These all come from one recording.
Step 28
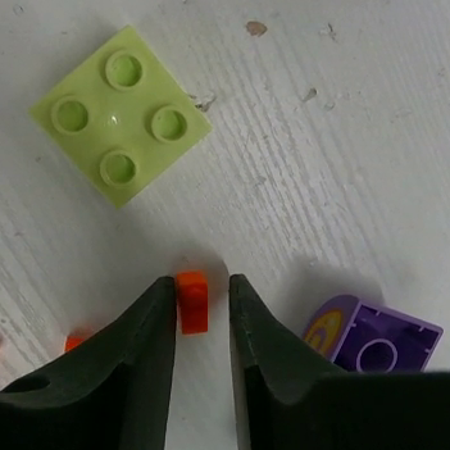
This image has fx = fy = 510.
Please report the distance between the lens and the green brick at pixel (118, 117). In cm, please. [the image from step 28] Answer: 11.9
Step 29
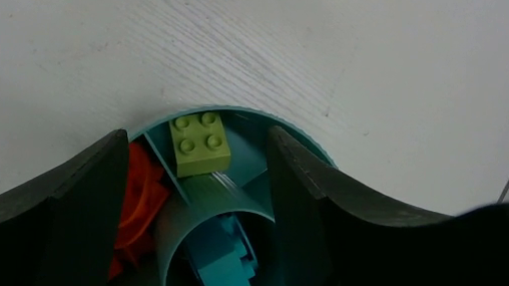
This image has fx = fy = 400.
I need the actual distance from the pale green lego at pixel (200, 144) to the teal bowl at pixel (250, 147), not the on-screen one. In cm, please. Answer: 4.6
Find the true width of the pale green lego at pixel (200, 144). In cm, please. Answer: 3.0
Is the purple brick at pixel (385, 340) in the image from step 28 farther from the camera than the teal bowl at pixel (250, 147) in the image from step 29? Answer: No.
